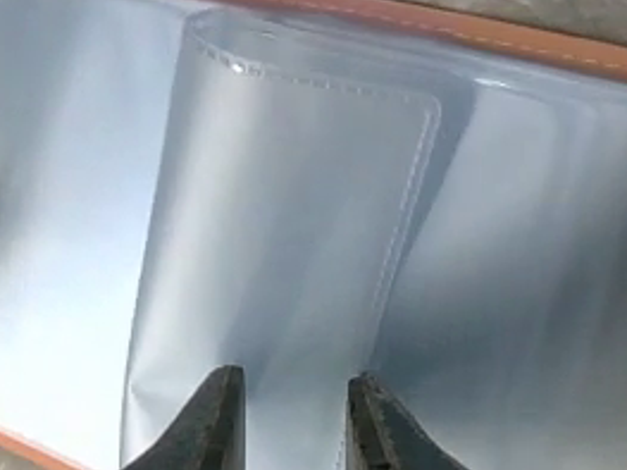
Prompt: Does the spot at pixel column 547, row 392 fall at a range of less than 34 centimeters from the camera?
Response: Yes.

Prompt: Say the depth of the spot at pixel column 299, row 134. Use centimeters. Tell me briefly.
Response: Looks like 14.4 centimeters.

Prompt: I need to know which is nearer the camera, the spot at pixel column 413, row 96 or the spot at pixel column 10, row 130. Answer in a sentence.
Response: That would be the spot at pixel column 413, row 96.

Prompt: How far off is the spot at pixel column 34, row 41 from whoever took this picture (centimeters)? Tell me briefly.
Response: Maybe 16.7 centimeters.

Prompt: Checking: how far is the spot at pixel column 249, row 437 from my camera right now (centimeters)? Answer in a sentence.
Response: The camera is 16.4 centimeters from the spot at pixel column 249, row 437.

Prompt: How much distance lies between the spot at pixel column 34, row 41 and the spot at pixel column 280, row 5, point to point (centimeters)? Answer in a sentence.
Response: That's roughly 4.8 centimeters.

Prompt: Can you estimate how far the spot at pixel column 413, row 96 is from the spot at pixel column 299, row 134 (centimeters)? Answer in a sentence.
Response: That's roughly 1.8 centimeters.

